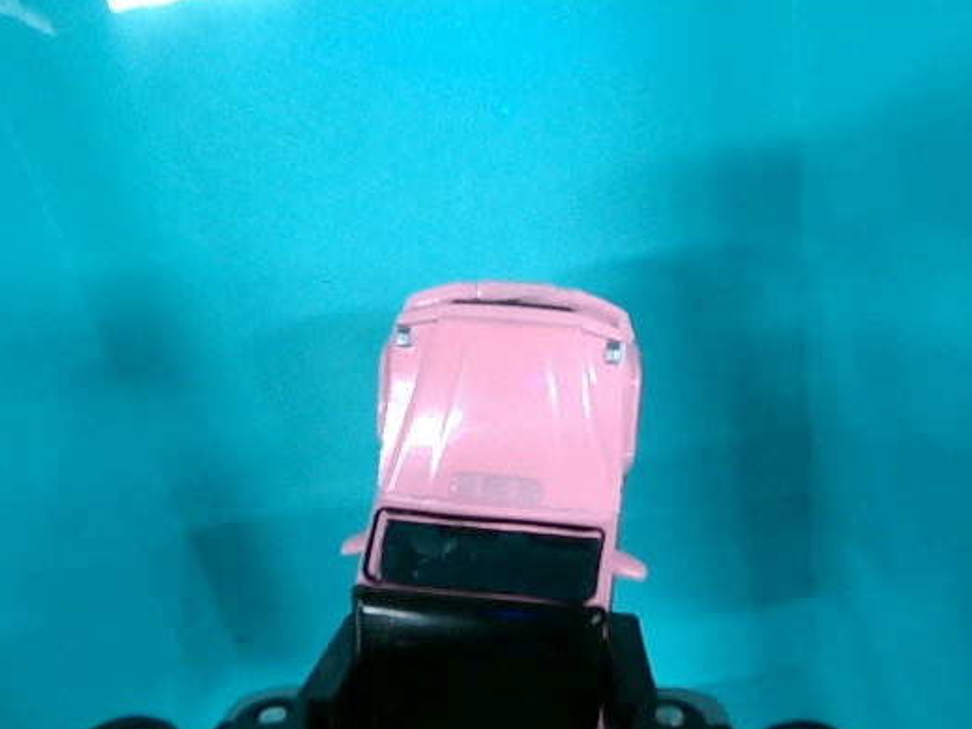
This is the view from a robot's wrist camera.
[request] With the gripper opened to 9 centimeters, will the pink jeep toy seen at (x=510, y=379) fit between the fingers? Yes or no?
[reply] yes
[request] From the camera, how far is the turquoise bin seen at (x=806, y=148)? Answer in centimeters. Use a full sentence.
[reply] The z-distance from the camera to the turquoise bin seen at (x=806, y=148) is 20.1 centimeters.
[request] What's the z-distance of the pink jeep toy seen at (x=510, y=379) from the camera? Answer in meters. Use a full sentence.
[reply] The pink jeep toy seen at (x=510, y=379) lies at roughly 0.138 meters from the camera.
